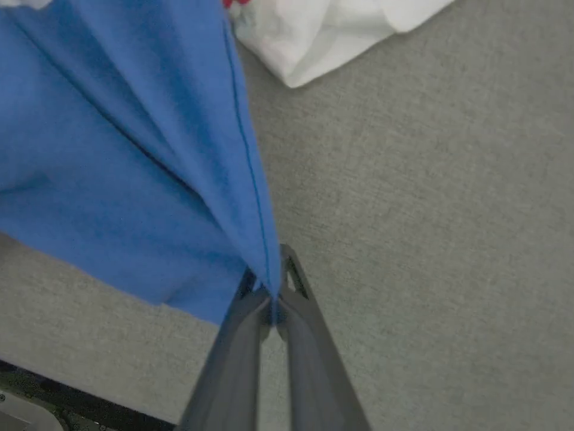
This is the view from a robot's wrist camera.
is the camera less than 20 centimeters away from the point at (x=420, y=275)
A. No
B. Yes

B. Yes

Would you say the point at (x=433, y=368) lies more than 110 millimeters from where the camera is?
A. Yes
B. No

A. Yes

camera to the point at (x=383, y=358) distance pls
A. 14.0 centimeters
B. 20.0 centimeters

A. 14.0 centimeters

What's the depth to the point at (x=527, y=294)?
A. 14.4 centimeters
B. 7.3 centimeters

A. 14.4 centimeters

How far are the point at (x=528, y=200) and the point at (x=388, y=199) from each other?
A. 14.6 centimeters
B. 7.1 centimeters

B. 7.1 centimeters

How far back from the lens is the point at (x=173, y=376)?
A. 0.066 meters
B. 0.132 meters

B. 0.132 meters

